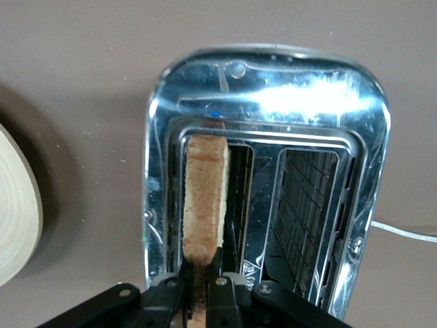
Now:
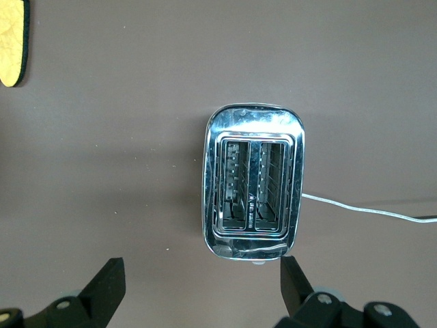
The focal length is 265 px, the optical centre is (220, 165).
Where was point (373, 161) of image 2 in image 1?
out of view
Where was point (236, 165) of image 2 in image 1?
hidden
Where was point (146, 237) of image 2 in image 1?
[87, 264]
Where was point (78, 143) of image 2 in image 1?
out of view
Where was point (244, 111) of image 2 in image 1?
[240, 66]
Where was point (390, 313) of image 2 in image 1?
on the gripper
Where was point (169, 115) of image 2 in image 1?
[111, 71]
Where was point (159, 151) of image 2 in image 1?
[97, 135]
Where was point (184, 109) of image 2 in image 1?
[138, 62]
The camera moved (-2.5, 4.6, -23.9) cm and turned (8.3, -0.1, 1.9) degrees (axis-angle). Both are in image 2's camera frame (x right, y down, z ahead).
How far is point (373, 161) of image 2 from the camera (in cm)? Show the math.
Match in image 1: out of view, so can't triangulate
Estimated depth ≈ 58.1 cm
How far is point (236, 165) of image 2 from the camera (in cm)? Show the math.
Match in image 1: hidden, so can't triangulate
Estimated depth ≈ 50.4 cm
